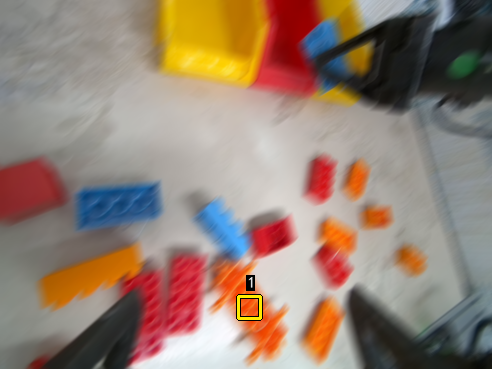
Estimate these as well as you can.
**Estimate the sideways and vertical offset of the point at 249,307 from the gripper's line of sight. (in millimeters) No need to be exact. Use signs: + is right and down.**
(5, 124)

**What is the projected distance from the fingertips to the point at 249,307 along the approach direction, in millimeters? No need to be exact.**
75

